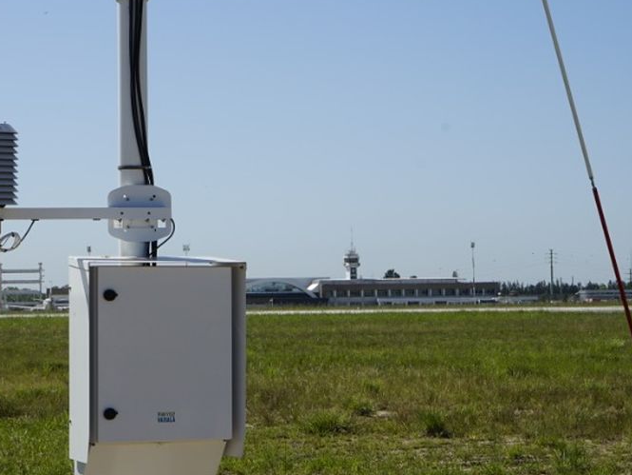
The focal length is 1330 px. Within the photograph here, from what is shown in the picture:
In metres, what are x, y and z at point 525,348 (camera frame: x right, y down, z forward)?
(4.45, 2.37, 29.22)

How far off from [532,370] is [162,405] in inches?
736

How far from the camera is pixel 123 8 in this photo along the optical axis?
4508mm

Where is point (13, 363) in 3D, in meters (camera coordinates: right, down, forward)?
(-5.70, 2.38, 24.86)

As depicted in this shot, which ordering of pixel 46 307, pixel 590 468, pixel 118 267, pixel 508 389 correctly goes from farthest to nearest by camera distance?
pixel 46 307, pixel 508 389, pixel 590 468, pixel 118 267

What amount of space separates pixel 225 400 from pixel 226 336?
0.66 feet

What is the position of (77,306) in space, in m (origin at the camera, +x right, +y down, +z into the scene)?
(-0.77, 0.22, 4.27)

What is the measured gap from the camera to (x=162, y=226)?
4342mm

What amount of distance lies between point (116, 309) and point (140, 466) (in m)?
0.53

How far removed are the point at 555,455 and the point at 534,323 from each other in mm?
35230

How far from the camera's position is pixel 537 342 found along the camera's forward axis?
1287 inches

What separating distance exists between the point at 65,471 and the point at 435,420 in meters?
4.87

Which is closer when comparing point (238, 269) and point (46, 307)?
point (238, 269)

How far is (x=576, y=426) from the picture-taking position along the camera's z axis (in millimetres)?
14538

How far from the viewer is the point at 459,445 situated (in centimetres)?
1348

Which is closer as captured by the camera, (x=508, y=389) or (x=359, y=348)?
(x=508, y=389)

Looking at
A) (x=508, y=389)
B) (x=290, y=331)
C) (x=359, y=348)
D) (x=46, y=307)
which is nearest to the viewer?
(x=508, y=389)

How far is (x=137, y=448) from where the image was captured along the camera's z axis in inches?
164

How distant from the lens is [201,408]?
4166mm

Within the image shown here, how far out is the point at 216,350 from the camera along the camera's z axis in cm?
419

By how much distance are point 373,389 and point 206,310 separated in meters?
14.7

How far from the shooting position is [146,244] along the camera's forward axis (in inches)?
171

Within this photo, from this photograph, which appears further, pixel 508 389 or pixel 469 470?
pixel 508 389
